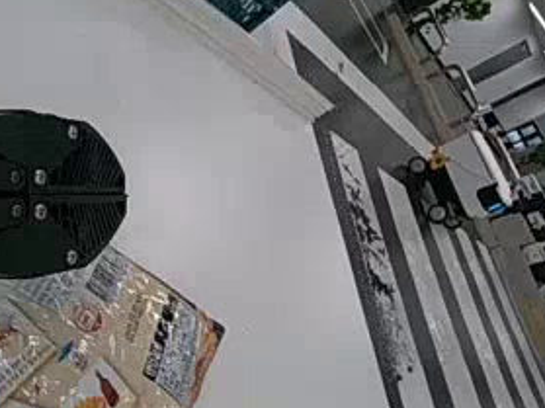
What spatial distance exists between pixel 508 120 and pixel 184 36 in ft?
49.987

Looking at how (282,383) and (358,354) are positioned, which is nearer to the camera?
(282,383)

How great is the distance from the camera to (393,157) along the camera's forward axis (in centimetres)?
402.9

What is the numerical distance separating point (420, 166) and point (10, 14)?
473.3 cm

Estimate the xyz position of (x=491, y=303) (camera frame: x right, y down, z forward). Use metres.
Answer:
(2.360, 1.076, 4.690)

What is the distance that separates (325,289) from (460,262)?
4.309 meters

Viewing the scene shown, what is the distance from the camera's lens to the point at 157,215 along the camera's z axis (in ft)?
1.128

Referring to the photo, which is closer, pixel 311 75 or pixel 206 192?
pixel 206 192

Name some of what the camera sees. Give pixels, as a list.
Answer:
- printed bag (159, 321)

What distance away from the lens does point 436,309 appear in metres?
3.194

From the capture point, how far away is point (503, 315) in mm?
4945

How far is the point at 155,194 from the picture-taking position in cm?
35.2

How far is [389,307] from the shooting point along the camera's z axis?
2546mm

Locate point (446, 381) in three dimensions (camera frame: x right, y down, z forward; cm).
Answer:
(110.2, 113.0, 276.0)

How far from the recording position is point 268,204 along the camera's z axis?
484 mm

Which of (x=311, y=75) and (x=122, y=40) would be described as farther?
(x=311, y=75)

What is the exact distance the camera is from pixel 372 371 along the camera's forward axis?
1.668 ft

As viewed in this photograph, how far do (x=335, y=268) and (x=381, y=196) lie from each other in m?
2.835
